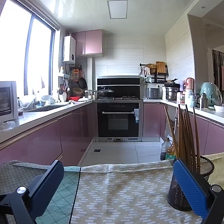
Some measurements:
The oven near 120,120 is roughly 0.82 metres across.
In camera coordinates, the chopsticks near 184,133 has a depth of 0.27 metres.
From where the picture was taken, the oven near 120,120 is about 2.46 metres away.
